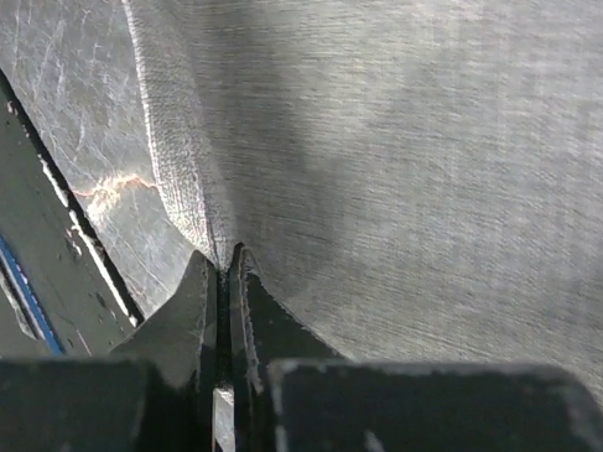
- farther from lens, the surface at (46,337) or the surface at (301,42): the surface at (46,337)
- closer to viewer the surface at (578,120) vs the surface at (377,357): the surface at (578,120)
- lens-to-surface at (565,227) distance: 13.0 centimetres
